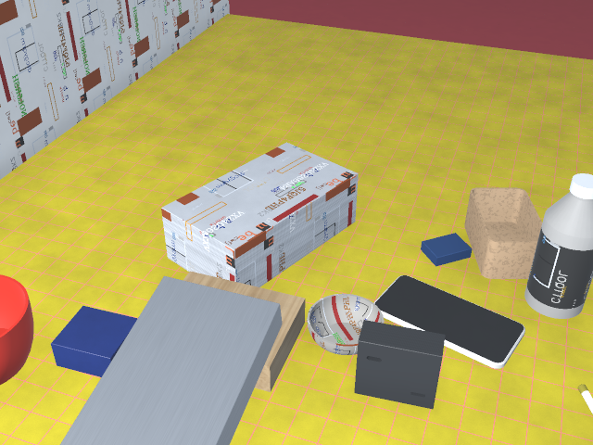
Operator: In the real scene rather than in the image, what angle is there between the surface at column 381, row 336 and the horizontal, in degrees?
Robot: 0
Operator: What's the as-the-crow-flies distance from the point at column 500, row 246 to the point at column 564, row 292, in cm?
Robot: 9.0
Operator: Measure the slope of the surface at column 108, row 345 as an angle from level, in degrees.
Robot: 0
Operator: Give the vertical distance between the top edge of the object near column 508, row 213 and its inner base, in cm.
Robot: 5.3
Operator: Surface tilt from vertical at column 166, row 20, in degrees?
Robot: 0
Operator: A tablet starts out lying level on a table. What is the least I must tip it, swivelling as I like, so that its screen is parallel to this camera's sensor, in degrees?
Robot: 55
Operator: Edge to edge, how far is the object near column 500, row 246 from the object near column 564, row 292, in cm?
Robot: 0.7
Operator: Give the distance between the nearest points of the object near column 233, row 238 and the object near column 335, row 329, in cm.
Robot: 8.9
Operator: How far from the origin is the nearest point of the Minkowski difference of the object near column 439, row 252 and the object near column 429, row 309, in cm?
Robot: 4.3
